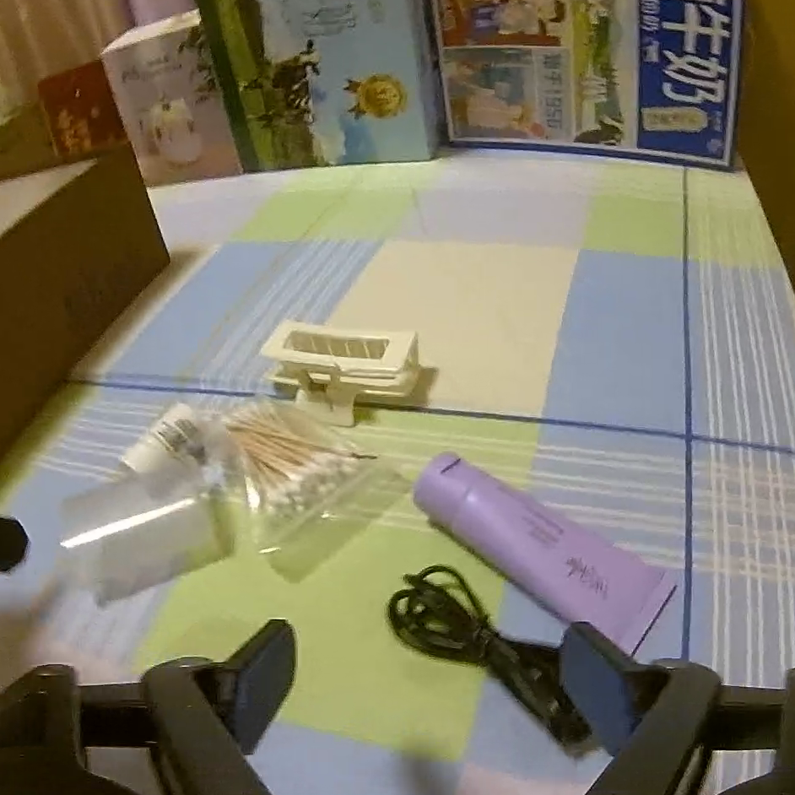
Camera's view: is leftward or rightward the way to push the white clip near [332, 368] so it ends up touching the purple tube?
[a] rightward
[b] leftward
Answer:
[a] rightward
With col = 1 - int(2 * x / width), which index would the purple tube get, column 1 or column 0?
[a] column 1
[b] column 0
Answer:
[b] column 0
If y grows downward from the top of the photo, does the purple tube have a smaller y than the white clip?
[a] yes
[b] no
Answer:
[b] no
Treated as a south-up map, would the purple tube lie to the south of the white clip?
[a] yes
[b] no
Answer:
[b] no
